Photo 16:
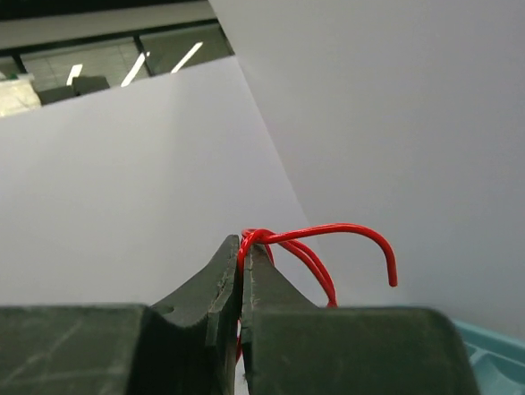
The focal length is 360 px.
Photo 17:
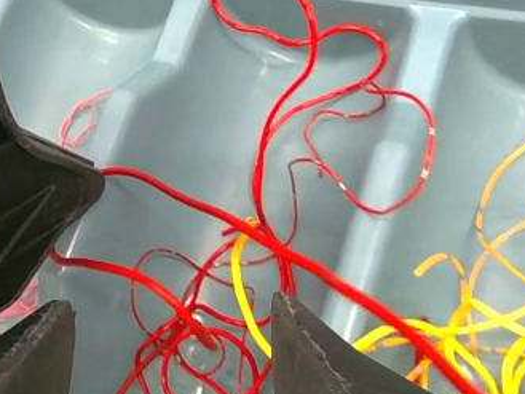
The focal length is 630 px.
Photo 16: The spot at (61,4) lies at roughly 3375 millimeters from the camera.
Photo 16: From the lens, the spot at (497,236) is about 706 millimeters away.
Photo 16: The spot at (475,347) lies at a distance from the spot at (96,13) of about 4313 millimeters.
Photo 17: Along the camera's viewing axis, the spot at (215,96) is 337 millimeters out.
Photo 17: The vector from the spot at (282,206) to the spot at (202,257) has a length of 49 millimeters.
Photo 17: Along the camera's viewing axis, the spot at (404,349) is 252 millimeters out.
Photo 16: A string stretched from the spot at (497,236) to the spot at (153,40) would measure 4114 millimeters.
